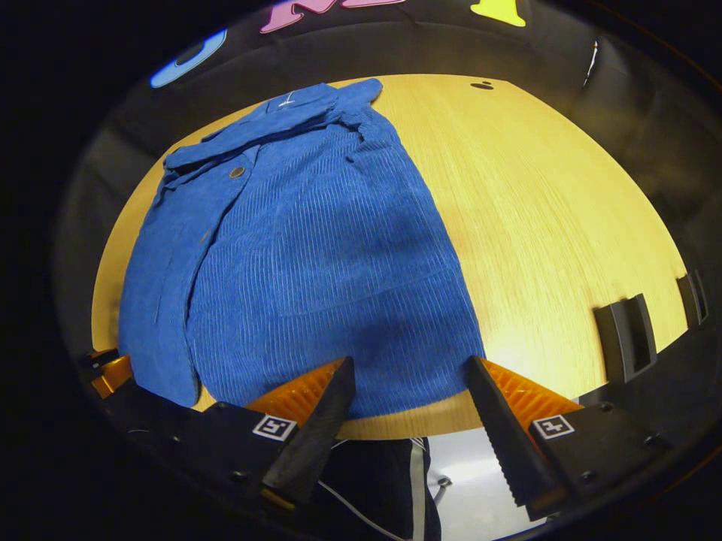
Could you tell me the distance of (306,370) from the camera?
0.14 meters

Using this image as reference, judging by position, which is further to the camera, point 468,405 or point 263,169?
point 263,169

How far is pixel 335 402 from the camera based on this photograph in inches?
4.10

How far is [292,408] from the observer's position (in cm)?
8.9

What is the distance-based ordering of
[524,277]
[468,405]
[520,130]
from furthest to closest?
[520,130]
[524,277]
[468,405]

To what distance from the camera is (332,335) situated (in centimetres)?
14.5

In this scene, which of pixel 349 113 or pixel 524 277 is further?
pixel 349 113

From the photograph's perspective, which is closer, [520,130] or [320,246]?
[320,246]

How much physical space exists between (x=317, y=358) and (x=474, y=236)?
14.8 centimetres

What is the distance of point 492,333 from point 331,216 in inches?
5.90

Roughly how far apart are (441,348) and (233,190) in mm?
267

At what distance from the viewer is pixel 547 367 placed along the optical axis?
111 mm

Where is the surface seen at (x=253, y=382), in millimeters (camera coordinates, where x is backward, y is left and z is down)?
(-134, 76, 83)

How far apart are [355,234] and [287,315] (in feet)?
0.26

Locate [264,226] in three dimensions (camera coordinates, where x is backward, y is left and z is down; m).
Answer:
(-0.191, 0.083, -0.042)

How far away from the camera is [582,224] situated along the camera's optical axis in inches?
5.79

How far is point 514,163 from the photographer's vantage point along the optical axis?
7.67 inches

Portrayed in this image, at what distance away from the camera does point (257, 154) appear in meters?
0.27

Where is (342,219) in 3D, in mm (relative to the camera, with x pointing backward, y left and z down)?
(-179, 15, -43)

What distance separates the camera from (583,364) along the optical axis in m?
0.10

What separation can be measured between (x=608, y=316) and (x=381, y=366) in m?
0.17

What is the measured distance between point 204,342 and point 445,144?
0.31 metres

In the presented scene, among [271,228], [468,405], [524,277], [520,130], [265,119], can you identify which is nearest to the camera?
[468,405]
